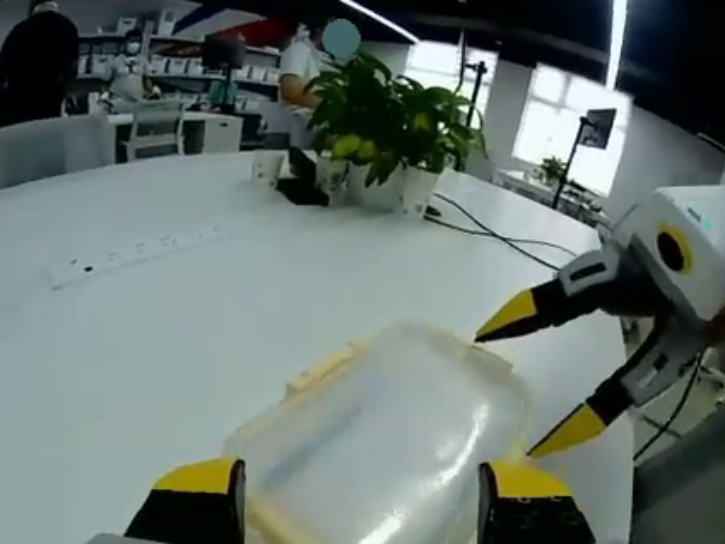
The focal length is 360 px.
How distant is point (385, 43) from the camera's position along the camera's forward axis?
6.014 meters

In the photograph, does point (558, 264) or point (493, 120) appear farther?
point (493, 120)

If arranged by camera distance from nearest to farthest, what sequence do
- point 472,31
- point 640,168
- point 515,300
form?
point 515,300 → point 640,168 → point 472,31

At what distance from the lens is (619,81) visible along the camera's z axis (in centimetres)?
395.6

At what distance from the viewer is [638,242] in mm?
175

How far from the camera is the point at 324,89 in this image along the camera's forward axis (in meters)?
0.680

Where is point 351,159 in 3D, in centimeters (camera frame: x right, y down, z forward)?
(-2.1, -21.4, 66.9)

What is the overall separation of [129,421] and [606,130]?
308.3cm

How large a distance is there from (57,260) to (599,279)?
0.555 meters

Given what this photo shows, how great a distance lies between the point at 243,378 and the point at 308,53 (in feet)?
5.117

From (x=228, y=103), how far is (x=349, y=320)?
4.165 meters

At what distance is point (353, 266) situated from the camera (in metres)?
0.486

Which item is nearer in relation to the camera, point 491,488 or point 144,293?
point 491,488

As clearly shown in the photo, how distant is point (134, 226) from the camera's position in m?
0.463

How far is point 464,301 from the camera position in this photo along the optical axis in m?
0.459

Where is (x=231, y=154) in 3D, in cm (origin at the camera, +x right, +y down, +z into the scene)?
(-41.5, -37.8, 106.0)

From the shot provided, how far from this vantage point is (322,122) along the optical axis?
0.710 meters

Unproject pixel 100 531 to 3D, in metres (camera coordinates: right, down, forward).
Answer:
(-0.144, 0.137, 0.117)

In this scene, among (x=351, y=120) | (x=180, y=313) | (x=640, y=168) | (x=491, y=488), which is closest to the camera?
(x=491, y=488)

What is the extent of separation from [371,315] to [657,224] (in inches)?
11.38

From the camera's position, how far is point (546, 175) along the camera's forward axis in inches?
157.48

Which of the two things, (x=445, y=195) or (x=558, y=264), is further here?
(x=445, y=195)

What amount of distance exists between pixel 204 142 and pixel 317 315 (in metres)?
3.005
